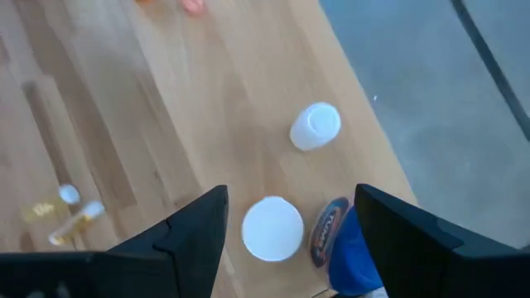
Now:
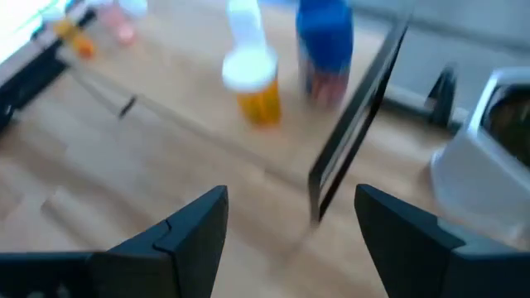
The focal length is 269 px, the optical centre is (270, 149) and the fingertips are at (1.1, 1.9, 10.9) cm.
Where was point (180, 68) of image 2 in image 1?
[225, 91]
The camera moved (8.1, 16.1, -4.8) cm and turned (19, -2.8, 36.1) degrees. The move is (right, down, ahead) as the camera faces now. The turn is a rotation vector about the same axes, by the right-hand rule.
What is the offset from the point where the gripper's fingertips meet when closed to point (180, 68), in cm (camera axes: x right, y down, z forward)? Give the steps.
Same point in image 1: (225, 91)
Lens distortion: small
Without the rotation = (225, 91) rotated by (-19, 2.8, -36.1) degrees = (240, 209)
Disparity in y = 209 − 68 = 141 px
Pixels from centre = 209 − 149 = 60 px
Depth = (focal length × move down − pixels from centre × move ahead) / disparity = (269 × 16.1 − 60 × (-4.8)) / 141 = (4330.9 − (-288)) / 141 = 4618.9 / 141 = 32.8 cm
Right of the camera = (x − centre x) × depth / focal length = (180 − 270) × 32.8 / 269 = -11.0 cm
Down from the camera = (y − centre y) × depth / focal length = (68 − 149) × 32.8 / 269 = -9.9 cm
From the fingertips = (right, down, depth) − fingertips = (-11.0, -9.9, 32.8) − (1.1, 1.9, 10.9) = (-12.1, -11.8, 21.9) cm
Would closing now pinch that exact spot? no
